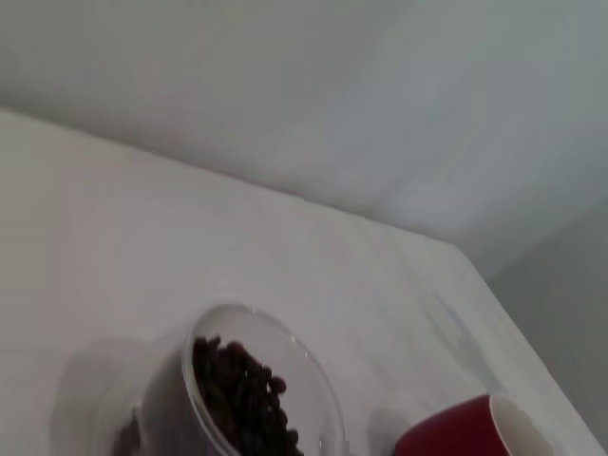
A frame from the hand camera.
[request] How far into the scene is pixel (464, 152), counting from the camera? Use centimetres. Use a full sentence.
[reply] The distance between the camera and pixel (464, 152) comes out to 68.1 centimetres.
[request] what is distance of pixel (341, 140) to the camera
Use centimetres. Use a full sentence.
[reply] From the viewpoint of this photo, pixel (341, 140) is 55.3 centimetres away.
[request] How far into the scene is pixel (512, 152), counting from the camera? Use centimetres. Use a full sentence.
[reply] From the viewpoint of this photo, pixel (512, 152) is 74.0 centimetres away.
[request] depth of pixel (471, 355)
Use centimetres. Use a full sentence.
[reply] Relative to the camera, pixel (471, 355) sits at a depth of 66.0 centimetres.
[request] What is the depth value of pixel (17, 370)? Use centimetres. Use a full sentence.
[reply] From the viewpoint of this photo, pixel (17, 370) is 25.0 centimetres away.
[request] Tell me how far into the scene pixel (234, 75) sits, measured from the camera. Use centimetres. Tell me briefly.
[reply] Pixel (234, 75) sits 42.9 centimetres from the camera.
